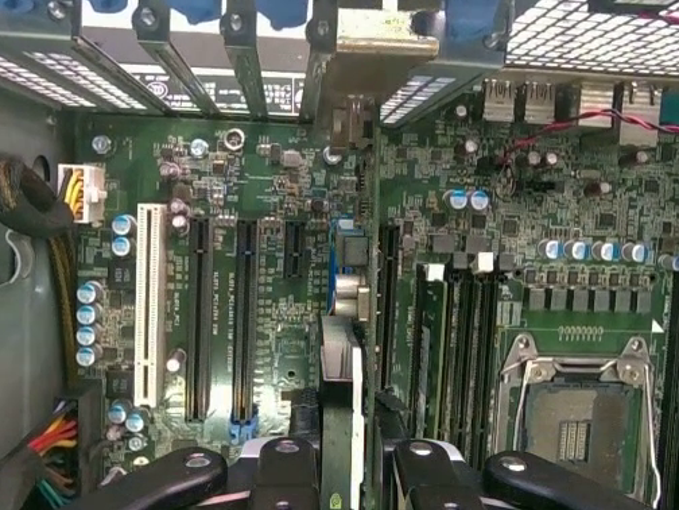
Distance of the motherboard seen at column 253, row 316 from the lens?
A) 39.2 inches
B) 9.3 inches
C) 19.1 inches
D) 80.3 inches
B
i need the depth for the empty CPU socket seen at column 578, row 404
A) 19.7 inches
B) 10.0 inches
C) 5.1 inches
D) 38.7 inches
B
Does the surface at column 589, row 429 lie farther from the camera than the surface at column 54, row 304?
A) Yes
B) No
A
